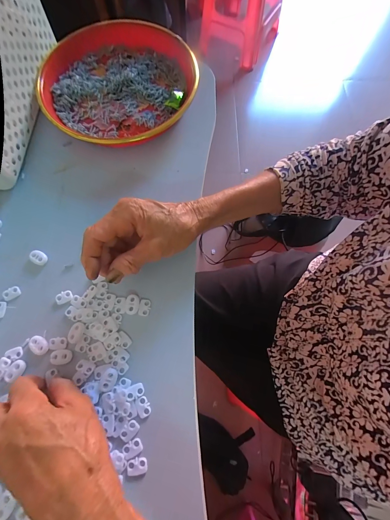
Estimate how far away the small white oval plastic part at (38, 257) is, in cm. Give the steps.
Endpoints: (28, 258), (47, 258)
Physical span ≈ 2.3 cm
Span in the image = 47 − 28 = 19 px
Focal length ≈ 240 px
Depth = focal length × physical span ÷ span in the image = 240 × 2.3 ÷ 19 = 29.1 cm
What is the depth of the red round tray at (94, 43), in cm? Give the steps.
Endpoints: (36, 83), (198, 83)
Physical span ≈ 23.5 cm
Span in the image = 198 − 36 = 162 px
Depth = focal length × physical span ÷ span in the image = 240 × 23.5 ÷ 162 = 34.8 cm
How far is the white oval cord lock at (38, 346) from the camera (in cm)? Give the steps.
Endpoints: (28, 345), (48, 345)
Physical span ≈ 2.2 cm
Span in the image = 48 − 28 = 20 px
Depth = focal length × physical span ÷ span in the image = 240 × 2.2 ÷ 20 = 26.4 cm
